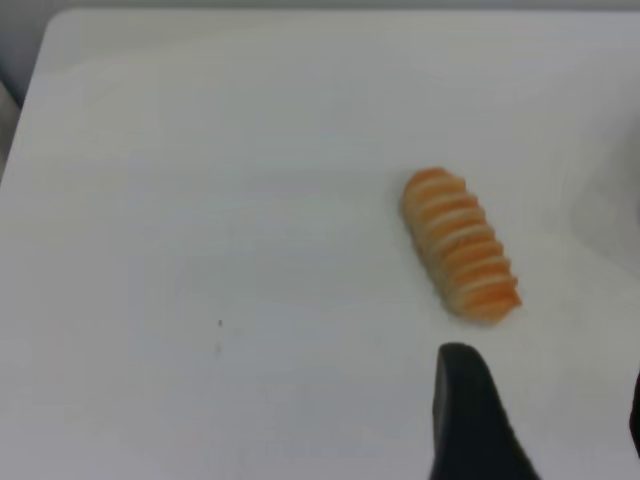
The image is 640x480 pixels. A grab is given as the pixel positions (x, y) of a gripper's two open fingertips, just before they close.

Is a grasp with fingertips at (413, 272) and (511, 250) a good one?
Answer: Yes

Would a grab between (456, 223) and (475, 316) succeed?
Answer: No

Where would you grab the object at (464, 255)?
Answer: [[412, 260], [498, 235]]

